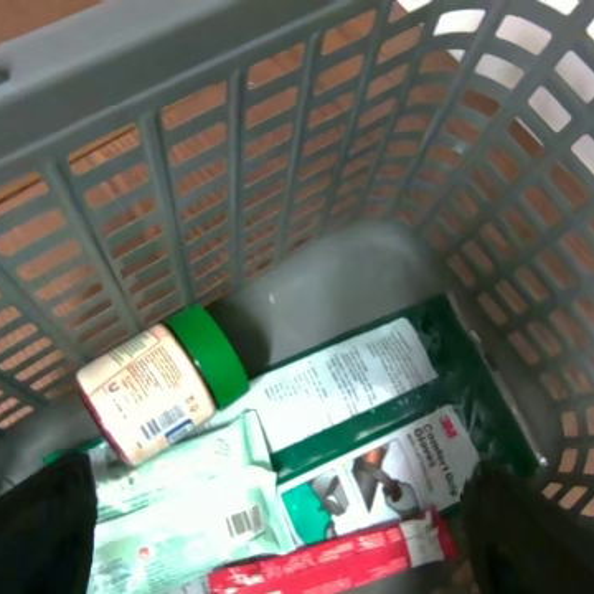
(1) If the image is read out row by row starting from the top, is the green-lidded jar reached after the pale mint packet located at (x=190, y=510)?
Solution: No.
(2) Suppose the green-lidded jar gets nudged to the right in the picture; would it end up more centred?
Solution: Yes.
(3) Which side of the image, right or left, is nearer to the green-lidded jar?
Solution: Left.
